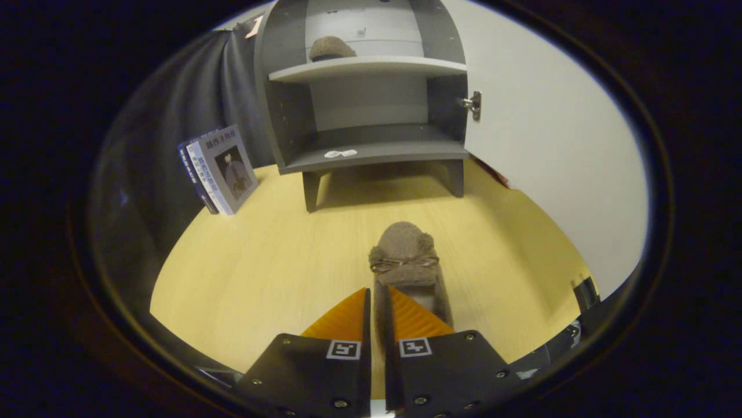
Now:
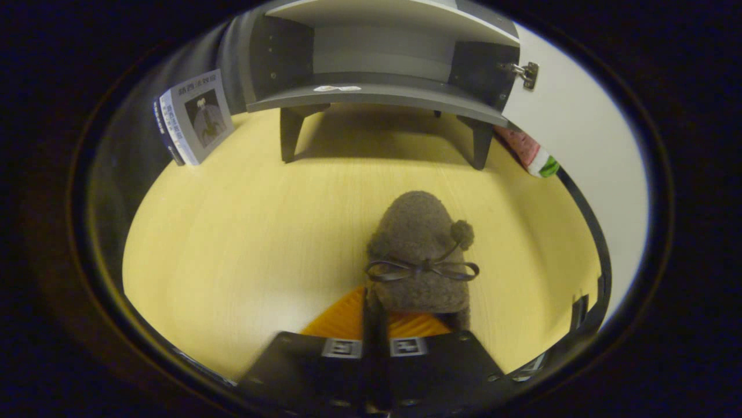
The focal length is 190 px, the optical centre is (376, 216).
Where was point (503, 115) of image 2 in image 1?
[465, 148]
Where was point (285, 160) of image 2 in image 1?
[309, 211]
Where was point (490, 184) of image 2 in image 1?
[470, 207]
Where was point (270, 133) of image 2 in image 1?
[292, 188]
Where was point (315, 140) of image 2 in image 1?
[330, 192]
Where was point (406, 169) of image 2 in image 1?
[401, 207]
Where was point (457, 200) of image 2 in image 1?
[440, 224]
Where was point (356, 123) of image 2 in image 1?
[359, 175]
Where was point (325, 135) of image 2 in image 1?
[338, 188]
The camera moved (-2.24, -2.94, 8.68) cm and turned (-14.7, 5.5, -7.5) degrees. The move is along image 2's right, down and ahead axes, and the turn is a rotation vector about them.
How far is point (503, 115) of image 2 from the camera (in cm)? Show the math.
Match in image 1: (465, 148)
Lens distortion: too large to triangulate
Estimated depth ≈ 18.9 cm
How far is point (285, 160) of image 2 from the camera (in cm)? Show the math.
Match in image 1: (309, 211)
Lens distortion: too large to triangulate
Estimated depth ≈ 25.9 cm
